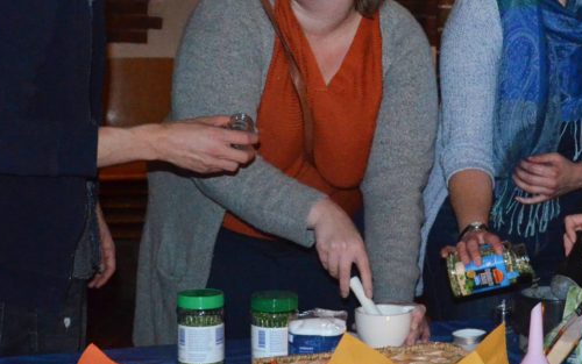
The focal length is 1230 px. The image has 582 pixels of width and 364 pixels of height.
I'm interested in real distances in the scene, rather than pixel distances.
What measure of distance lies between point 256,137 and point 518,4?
855 mm

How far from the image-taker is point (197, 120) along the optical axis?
2.39 m

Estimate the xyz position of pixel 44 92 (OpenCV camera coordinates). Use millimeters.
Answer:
(-453, -166, 2288)

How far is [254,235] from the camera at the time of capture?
109 inches

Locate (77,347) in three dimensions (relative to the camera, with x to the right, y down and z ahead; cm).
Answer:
(-43, 33, 254)

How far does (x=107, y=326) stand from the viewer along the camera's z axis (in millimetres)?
6486

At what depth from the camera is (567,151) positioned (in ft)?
9.75

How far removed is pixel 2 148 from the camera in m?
2.18

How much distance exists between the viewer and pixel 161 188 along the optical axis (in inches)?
109

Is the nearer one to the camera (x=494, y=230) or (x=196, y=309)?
(x=196, y=309)

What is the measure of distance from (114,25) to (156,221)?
5.41 m

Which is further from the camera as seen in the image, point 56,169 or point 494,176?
point 494,176

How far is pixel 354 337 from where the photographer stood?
1920 millimetres

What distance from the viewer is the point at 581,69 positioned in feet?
9.65

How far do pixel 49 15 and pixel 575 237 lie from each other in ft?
3.83

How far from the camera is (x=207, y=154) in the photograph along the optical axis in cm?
234

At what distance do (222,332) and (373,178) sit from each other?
0.75m

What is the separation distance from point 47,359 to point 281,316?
1.45 ft

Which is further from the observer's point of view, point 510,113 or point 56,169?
point 510,113

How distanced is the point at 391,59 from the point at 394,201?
0.33 m

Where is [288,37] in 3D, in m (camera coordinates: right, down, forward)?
(-0.01, -0.32, 2.72)
